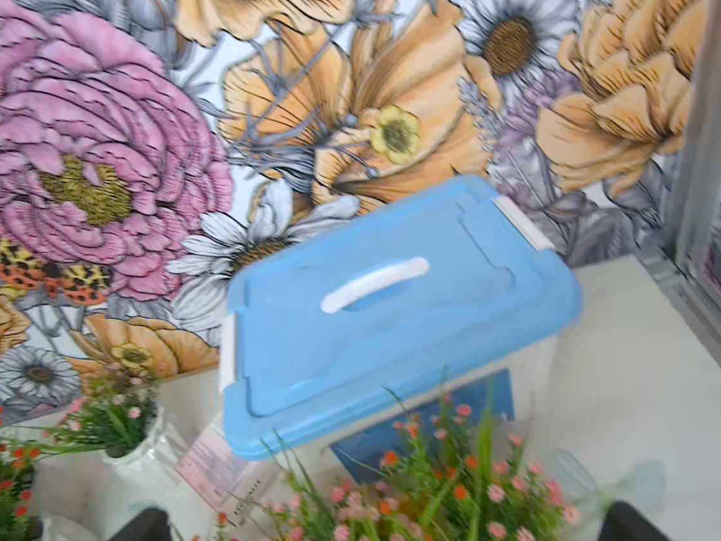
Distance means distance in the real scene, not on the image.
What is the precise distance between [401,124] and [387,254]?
0.520 feet

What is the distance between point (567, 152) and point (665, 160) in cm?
13.3

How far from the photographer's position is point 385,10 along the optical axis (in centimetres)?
43.7

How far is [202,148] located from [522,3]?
0.38 metres

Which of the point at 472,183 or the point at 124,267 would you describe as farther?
the point at 124,267

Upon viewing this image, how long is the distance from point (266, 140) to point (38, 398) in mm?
636

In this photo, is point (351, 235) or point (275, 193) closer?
point (351, 235)

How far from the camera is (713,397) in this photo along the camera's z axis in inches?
16.65

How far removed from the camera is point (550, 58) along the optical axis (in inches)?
18.27

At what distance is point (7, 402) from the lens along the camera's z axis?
0.78 metres

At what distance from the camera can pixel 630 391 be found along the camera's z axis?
452mm

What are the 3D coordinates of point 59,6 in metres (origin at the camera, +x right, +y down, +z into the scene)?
(-0.289, -0.236, 0.431)

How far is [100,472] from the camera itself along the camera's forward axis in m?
0.61

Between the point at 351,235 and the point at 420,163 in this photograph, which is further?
the point at 420,163

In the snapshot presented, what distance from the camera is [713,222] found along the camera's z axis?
517 millimetres

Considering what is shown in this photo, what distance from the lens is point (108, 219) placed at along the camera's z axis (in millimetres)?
574

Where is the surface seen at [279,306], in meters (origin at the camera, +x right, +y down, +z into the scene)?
(-0.082, 0.035, 0.443)

